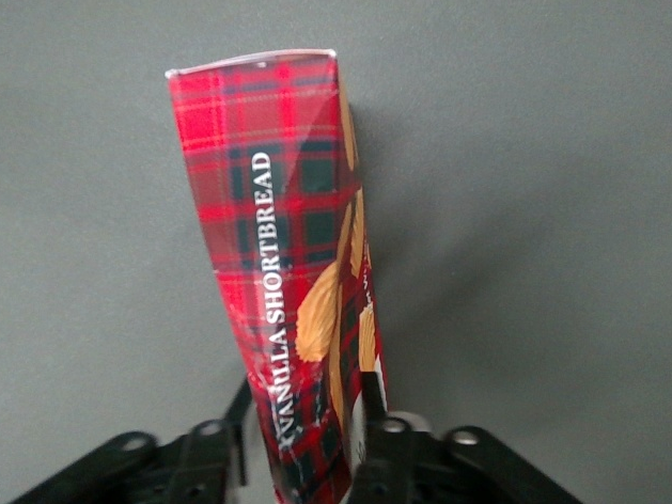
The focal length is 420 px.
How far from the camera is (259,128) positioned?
103 millimetres

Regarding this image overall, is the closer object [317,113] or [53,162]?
[317,113]

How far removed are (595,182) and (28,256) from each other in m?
0.294

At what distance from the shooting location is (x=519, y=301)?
0.214 metres

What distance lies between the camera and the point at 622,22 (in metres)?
0.187

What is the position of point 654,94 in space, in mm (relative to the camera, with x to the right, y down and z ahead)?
(148, -73, 192)

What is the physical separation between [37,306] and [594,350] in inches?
11.87

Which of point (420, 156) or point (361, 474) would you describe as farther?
point (420, 156)

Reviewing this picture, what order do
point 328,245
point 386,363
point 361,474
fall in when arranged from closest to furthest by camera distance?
point 361,474 → point 328,245 → point 386,363

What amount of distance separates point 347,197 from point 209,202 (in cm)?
4.2

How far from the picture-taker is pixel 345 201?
0.123 metres

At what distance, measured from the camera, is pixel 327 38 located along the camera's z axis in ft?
0.638

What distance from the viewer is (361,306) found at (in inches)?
6.66

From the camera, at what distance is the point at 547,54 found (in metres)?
0.191

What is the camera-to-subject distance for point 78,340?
0.229 m

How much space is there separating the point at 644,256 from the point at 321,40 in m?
0.192

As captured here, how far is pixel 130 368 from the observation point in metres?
0.231

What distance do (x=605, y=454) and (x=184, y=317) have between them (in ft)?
0.807

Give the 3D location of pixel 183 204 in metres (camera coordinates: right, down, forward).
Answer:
(-0.078, -0.024, 0.212)

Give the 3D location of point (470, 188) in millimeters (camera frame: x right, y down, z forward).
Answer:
(67, -31, 204)

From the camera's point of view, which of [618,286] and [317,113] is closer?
[317,113]

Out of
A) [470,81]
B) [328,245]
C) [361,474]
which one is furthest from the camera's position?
[470,81]

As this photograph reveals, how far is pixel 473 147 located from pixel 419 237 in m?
0.051
